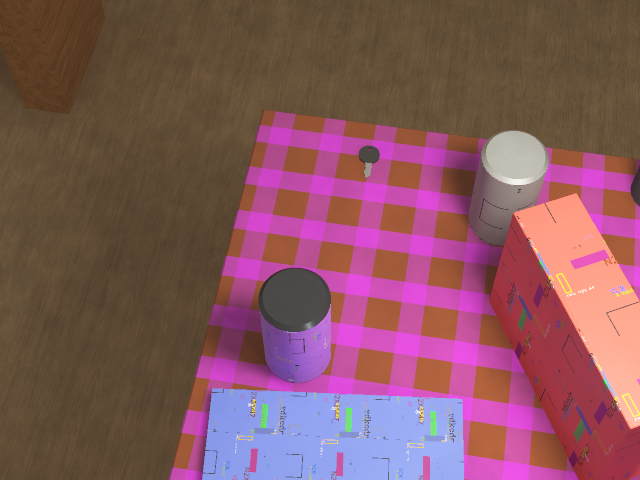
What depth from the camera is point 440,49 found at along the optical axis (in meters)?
2.45

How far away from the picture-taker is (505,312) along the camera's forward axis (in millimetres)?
1033

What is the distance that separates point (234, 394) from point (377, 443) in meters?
0.15

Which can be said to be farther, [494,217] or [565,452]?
[494,217]

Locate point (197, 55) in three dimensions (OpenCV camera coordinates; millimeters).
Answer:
(-288, -434, 2451)

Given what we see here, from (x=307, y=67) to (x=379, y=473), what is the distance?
158.8 centimetres

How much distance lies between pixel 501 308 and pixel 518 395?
3.44 inches

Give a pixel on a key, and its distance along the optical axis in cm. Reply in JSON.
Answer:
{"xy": [368, 158], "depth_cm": 116.4}

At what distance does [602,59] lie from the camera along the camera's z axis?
2433 millimetres

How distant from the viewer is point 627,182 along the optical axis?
1148 millimetres

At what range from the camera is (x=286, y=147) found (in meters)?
1.18

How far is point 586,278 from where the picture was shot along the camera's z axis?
0.89 metres

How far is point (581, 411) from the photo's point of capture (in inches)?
35.99

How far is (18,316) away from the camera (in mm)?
2098

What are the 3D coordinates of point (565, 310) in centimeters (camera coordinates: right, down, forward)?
(20.7, 6.0, 88.0)

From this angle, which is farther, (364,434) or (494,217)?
(494,217)

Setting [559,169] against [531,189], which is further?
[559,169]

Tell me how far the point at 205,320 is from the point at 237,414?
43.29 inches
